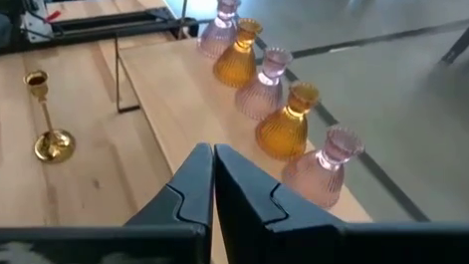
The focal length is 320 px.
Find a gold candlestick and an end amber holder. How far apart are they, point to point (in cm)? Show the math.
Gold candlestick: at (54, 146), depth ≈ 53.6 cm
End amber holder: at (282, 129), depth ≈ 40.4 cm
Offset in the image plane ≈ 34.2 cm
Depth offset = 53.6 − 40.4 = 13.2 cm
Distance = √(offset in the image plane² + depth offset²) = √(34.2² + 13.2²) = 36.7 cm
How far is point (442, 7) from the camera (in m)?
3.160
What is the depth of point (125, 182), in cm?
52.2
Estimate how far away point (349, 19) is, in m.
2.753
